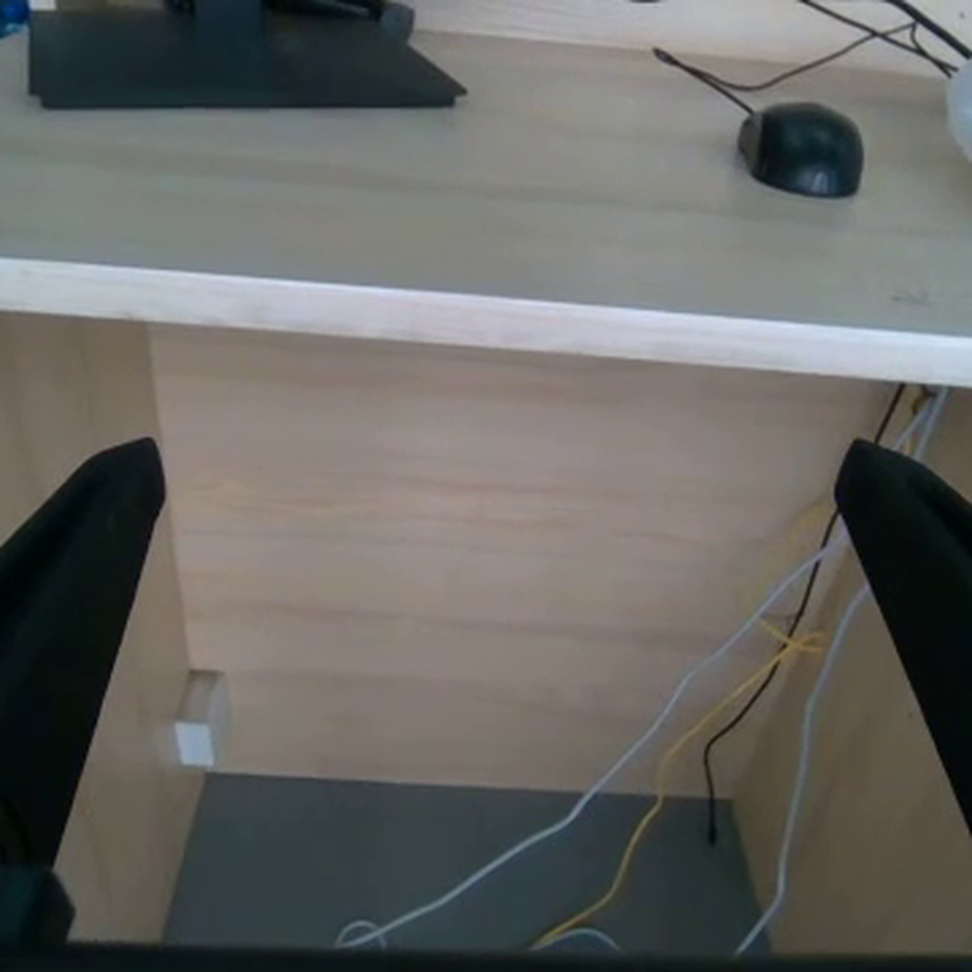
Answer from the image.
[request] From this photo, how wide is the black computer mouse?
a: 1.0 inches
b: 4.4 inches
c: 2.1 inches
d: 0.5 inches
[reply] c
